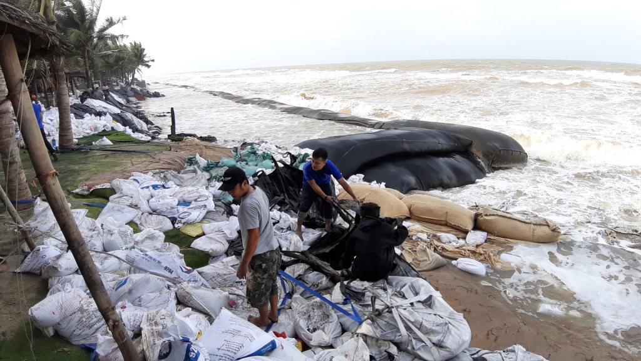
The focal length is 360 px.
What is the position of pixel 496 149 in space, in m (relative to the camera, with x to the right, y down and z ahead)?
(4.40, -0.77, 9.05)

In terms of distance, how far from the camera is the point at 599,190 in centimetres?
746

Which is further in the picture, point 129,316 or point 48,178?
point 129,316

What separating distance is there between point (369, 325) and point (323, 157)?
6.88 ft

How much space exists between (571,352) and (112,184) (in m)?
5.53

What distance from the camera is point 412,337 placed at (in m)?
2.58

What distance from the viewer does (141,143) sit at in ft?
28.2

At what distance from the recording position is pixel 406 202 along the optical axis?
18.8ft

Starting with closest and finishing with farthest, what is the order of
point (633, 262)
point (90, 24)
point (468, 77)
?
point (633, 262) → point (90, 24) → point (468, 77)

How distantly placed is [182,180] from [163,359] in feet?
13.6

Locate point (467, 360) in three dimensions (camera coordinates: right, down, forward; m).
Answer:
(1.03, 1.26, 2.54)

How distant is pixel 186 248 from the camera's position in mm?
4020

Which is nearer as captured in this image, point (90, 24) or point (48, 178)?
point (48, 178)

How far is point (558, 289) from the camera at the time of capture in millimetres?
3875

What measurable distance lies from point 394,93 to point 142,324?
2420 cm

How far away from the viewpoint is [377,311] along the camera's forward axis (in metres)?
2.79

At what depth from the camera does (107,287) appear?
9.33ft

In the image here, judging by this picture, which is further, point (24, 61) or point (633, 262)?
point (633, 262)

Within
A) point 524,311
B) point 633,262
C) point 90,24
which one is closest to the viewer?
point 524,311

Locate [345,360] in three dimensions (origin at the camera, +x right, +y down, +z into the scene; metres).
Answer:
(0.16, 1.19, 2.39)

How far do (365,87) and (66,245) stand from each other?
28.0 metres

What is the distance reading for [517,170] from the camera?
9148 mm

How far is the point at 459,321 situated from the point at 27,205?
4993 millimetres
